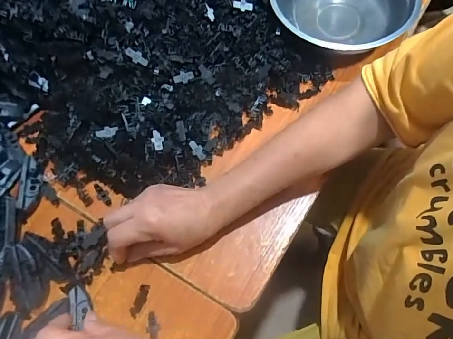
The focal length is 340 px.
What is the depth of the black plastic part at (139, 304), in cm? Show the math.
Edges: (147, 284), (132, 318)
Physical size ≈ 4.1 cm
Size in pixels = √((147 − 132)² + (318 − 284)²) = 37 px
Distance from the camera = focal length × physical size / size in pixels = 340 × 4.1 / 37 = 37.7 cm
